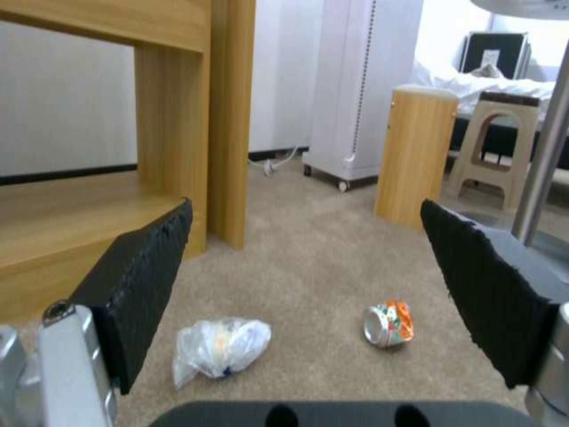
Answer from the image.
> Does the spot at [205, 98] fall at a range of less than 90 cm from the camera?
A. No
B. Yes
B.
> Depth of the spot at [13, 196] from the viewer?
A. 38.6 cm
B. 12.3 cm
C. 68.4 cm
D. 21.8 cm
C.
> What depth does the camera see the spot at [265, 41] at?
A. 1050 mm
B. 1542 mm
B.
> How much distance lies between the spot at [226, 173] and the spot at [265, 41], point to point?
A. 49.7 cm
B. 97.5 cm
B.
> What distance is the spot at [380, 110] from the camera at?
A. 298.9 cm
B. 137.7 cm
B.
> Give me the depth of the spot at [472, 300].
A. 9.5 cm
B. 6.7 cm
A.
